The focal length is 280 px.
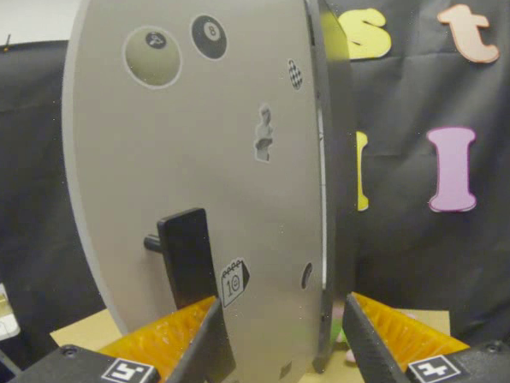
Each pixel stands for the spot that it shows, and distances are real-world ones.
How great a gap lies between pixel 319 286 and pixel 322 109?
0.342 meters

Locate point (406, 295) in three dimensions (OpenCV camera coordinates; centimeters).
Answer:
(57.8, 46.0, 89.4)

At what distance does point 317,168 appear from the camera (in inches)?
16.44

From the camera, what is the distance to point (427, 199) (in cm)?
80.1

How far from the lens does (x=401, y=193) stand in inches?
33.28

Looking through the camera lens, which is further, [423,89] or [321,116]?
[423,89]

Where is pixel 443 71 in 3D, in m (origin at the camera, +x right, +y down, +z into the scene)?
(0.603, -0.458, 0.681)

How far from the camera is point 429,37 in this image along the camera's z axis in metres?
0.672

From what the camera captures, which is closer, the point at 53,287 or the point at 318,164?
the point at 318,164

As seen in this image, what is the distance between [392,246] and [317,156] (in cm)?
67.7

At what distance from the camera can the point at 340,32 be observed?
1.572 feet

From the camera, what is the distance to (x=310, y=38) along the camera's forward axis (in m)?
0.379

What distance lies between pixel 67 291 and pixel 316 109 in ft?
4.939

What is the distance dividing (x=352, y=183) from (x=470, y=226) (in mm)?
576

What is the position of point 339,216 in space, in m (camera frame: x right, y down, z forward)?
(0.141, 0.047, 0.453)

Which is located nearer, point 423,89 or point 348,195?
point 348,195

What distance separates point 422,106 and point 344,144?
51.2 centimetres

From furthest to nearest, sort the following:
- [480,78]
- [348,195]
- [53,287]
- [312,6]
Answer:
[53,287] > [480,78] > [348,195] > [312,6]

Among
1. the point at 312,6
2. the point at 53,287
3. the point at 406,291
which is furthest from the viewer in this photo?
the point at 53,287

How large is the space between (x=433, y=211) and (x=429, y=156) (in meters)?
0.210

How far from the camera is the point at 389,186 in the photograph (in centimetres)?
86.0

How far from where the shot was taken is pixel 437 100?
28.29 inches

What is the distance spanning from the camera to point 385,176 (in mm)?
861
